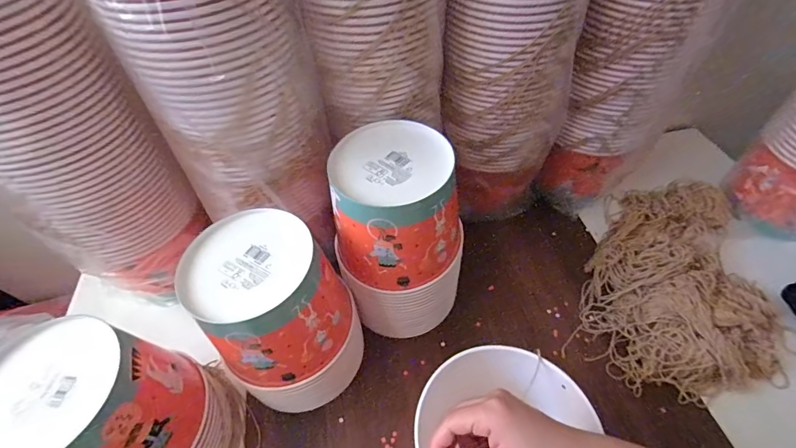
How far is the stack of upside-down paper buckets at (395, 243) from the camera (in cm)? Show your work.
Edges: (384, 120), (409, 338)
True size ≈ 27.9 cm
Size in pixels = √((409 − 384)² + (338 − 120)²) = 219 px
Focal length ≈ 380 px
Distance = focal length × true size ÷ size in pixels = 380 × 27.9 ÷ 219 = 48.4 cm
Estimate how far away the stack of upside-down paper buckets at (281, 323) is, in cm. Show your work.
Edges: (214, 222), (339, 395)
True size ≈ 24.7 cm
Size in pixels = √((339 − 214)² + (395 − 222)²) = 213 px
Distance = focal length × true size ÷ size in pixels = 380 × 24.7 ÷ 213 = 44.1 cm
